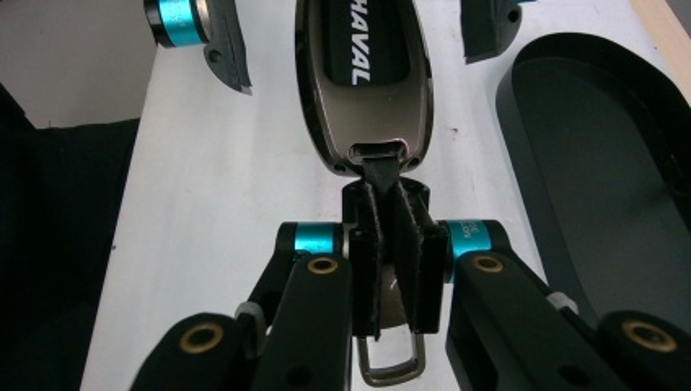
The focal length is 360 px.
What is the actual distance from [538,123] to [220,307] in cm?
30.0

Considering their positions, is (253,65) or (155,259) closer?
(155,259)

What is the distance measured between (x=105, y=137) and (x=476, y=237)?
0.478 m

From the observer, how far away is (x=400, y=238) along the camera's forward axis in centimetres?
9.0

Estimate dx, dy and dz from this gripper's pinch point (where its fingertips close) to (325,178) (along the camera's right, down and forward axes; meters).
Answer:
(-0.024, -0.019, 0.160)

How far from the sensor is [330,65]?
94 mm

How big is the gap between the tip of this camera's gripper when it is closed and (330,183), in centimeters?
16.1

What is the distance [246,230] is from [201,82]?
0.143 m

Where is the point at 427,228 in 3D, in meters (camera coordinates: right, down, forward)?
(0.018, 0.008, 0.078)

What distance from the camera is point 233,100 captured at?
297 mm

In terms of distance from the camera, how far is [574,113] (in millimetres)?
325

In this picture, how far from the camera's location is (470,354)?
69 mm

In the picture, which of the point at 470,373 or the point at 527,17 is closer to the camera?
the point at 470,373

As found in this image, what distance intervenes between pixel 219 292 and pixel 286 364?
201 millimetres

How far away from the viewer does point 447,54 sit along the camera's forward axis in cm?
34.4

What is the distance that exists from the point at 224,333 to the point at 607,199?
0.331m

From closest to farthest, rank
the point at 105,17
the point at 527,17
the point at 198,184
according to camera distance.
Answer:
the point at 198,184 < the point at 527,17 < the point at 105,17

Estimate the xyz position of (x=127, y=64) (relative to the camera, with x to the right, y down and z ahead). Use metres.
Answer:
(-0.714, -0.429, 1.155)

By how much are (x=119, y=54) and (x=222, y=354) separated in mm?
1423

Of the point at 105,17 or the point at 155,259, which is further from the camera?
the point at 105,17

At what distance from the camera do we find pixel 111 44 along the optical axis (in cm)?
118.3

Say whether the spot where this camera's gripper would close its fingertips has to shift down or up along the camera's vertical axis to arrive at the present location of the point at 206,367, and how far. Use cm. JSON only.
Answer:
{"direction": "down", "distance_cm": 1.7}

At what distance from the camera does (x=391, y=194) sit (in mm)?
96

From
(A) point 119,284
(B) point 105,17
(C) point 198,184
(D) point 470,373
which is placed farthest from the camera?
(B) point 105,17

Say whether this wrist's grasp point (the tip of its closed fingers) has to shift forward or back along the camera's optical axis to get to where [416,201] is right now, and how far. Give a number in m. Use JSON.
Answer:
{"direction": "back", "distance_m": 0.022}

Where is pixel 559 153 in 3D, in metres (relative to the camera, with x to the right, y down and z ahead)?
(0.185, -0.035, 0.303)

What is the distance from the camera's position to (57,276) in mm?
377
